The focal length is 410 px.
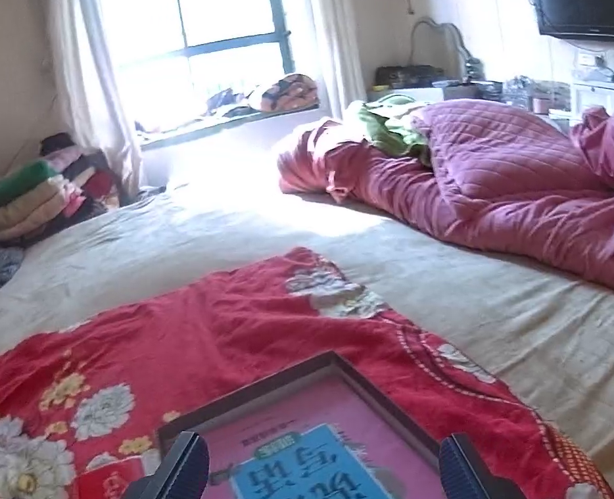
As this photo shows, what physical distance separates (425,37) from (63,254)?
127.84 inches

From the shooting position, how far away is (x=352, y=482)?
31.0 cm

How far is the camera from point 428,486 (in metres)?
0.29

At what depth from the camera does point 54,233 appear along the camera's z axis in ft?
5.56

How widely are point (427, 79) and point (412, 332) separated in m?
3.09

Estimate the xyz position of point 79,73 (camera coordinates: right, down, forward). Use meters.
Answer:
(-1.479, -1.241, 2.211)

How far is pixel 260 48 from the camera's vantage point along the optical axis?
349.2cm

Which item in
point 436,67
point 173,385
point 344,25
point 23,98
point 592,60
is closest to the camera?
point 173,385

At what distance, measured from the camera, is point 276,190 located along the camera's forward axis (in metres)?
1.37

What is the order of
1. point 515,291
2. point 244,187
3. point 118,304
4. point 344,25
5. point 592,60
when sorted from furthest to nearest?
point 344,25 > point 592,60 > point 244,187 > point 118,304 > point 515,291

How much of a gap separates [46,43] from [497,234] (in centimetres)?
302.5

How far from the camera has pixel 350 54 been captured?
9.433ft

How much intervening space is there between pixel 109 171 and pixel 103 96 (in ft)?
1.71

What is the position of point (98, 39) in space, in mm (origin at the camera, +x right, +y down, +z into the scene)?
(-1362, -1462, 2184)

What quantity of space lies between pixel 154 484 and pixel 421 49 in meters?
3.76

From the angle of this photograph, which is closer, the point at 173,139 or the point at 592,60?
the point at 592,60

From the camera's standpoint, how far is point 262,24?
11.186 feet

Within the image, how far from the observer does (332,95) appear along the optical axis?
2985 mm

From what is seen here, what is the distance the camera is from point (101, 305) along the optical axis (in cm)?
79.4

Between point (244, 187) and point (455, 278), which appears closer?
point (455, 278)

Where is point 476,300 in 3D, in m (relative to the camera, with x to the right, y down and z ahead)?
(0.244, 0.067, 0.548)

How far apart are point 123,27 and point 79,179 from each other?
1776mm

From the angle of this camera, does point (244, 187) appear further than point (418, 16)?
No
